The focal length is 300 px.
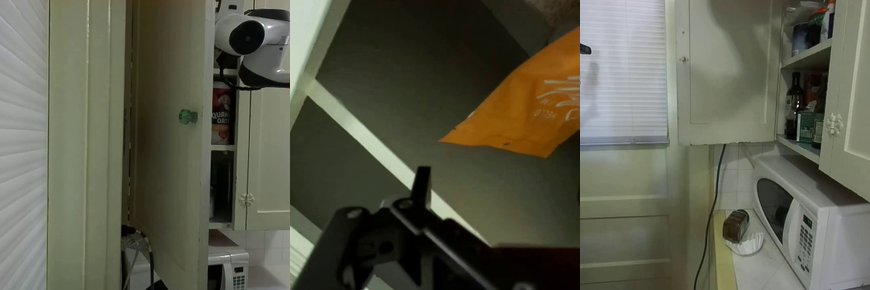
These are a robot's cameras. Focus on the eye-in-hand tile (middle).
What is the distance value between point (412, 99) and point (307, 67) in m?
0.090

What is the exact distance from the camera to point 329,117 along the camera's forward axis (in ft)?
0.824

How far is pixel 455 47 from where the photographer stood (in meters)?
0.320

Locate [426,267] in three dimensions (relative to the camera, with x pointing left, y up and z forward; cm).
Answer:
(0.3, -4.1, 9.8)

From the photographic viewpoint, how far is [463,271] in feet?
0.255

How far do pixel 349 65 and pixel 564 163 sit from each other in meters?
0.255

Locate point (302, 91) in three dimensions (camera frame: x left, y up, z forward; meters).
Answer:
(0.096, 0.039, 0.220)

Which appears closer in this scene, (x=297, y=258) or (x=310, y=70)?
(x=310, y=70)

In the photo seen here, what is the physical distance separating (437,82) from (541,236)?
177mm

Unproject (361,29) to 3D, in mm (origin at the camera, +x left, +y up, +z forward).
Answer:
(62, 98, 254)

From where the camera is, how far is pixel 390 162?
235 millimetres

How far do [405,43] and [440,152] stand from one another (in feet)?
0.361

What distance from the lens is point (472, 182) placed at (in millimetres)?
258

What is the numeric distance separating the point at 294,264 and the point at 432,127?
13.44 inches

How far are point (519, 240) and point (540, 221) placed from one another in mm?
37

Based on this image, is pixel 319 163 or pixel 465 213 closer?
pixel 465 213

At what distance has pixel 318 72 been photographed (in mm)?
219

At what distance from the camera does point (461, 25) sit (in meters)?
0.345

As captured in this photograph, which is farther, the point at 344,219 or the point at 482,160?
the point at 482,160

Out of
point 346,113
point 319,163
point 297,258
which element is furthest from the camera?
point 297,258

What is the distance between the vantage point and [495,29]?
1.258 ft

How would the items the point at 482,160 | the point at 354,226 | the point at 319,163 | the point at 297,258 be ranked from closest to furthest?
the point at 354,226 → the point at 482,160 → the point at 319,163 → the point at 297,258

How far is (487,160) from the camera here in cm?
27.7
